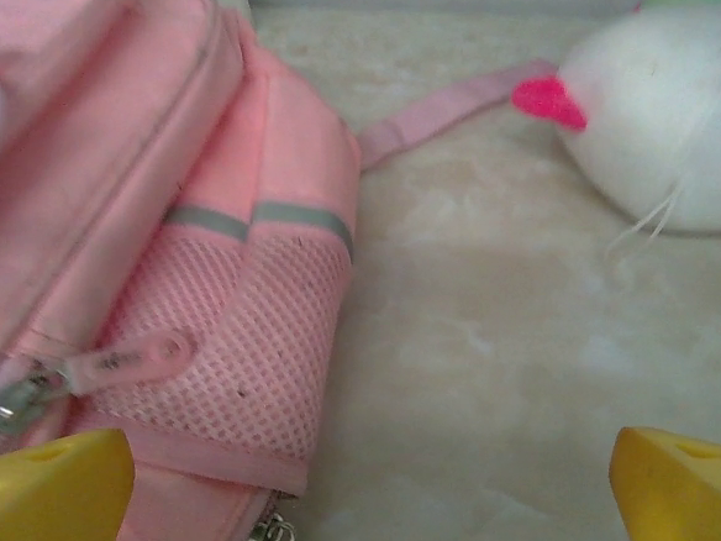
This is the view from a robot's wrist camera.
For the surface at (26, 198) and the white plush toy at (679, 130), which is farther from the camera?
white plush toy at (679, 130)
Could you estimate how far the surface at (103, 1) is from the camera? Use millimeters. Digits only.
174
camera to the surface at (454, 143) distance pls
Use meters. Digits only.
0.281
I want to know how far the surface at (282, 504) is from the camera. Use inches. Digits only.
6.1
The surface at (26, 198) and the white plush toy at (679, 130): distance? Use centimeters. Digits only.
22.6
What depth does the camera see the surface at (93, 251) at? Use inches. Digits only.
5.5
